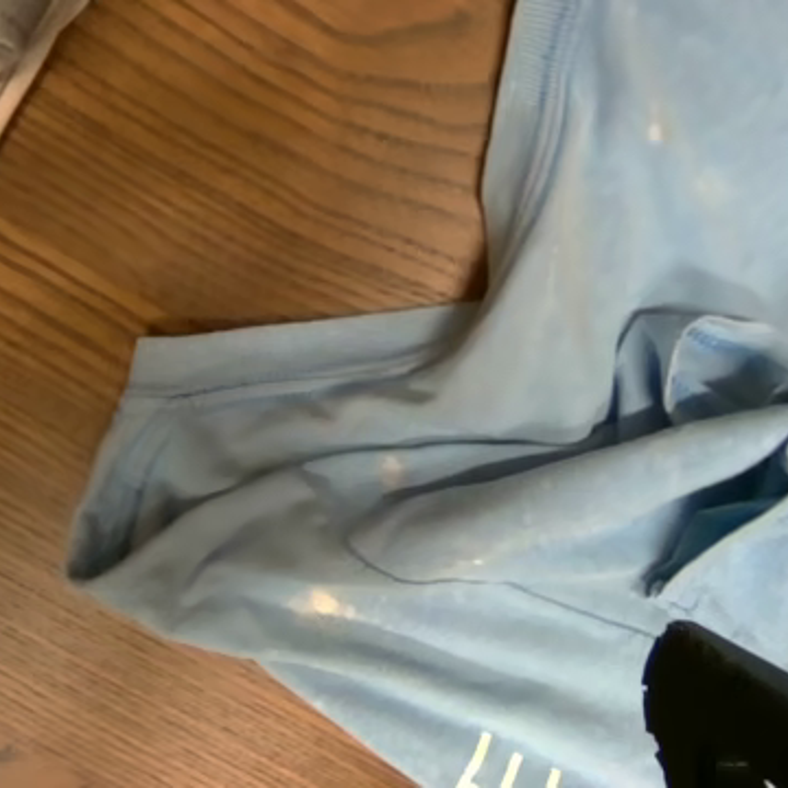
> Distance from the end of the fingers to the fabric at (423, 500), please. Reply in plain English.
I'd put it at 130 mm.
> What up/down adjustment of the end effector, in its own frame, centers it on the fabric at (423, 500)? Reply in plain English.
Move 54 mm down.
